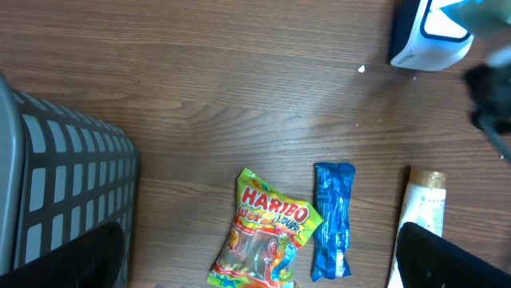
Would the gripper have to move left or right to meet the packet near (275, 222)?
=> Right.
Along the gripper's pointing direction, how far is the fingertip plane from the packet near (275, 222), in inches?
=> Around 8.5 inches to go.
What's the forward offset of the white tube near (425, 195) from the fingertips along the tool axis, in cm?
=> 23.7 centimeters more.
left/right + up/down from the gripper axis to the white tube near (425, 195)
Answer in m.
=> Move 0.248 meters right and 0.161 meters down.
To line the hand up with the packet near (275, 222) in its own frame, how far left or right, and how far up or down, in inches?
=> It's 1.1 inches right and 7.6 inches down.
